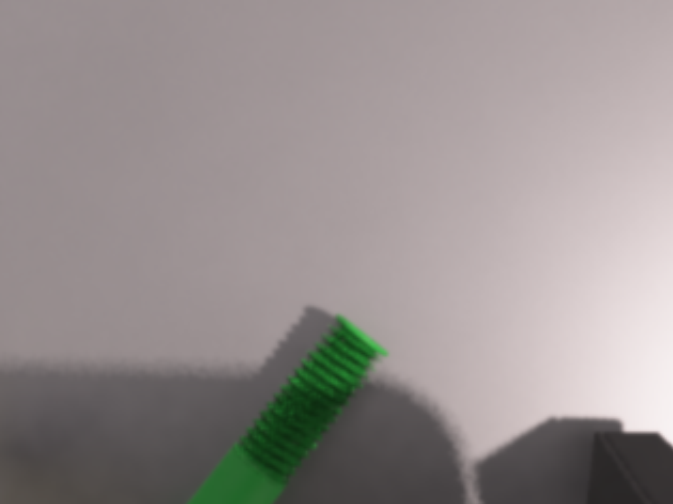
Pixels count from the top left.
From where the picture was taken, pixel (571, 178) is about 123 mm away.
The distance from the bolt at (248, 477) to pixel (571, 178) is 53 mm.
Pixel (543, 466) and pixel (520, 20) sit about 55 mm from each other.
